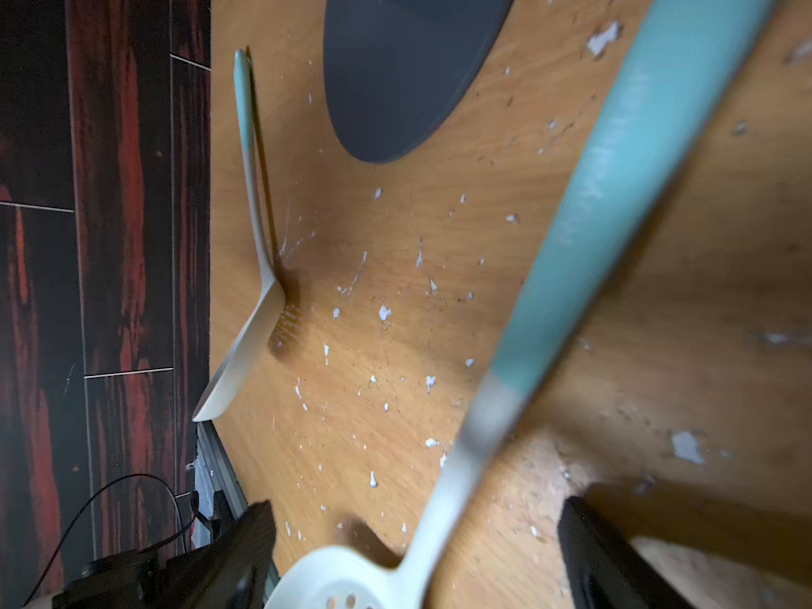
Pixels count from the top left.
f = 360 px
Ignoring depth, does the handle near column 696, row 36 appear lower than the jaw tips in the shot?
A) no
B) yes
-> A
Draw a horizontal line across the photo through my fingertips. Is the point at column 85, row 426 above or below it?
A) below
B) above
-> B
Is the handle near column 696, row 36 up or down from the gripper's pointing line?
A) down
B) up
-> B
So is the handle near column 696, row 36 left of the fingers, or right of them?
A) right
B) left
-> A
